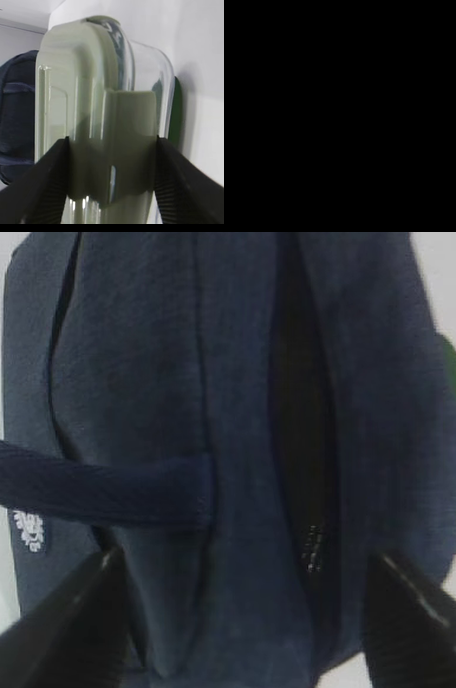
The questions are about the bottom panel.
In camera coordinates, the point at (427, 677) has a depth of 10.0 cm.
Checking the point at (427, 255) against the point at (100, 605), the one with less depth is the point at (100, 605).
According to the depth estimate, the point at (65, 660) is 9.6 cm from the camera.
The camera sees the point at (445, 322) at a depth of 45.2 cm.
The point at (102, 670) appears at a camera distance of 11.8 cm.
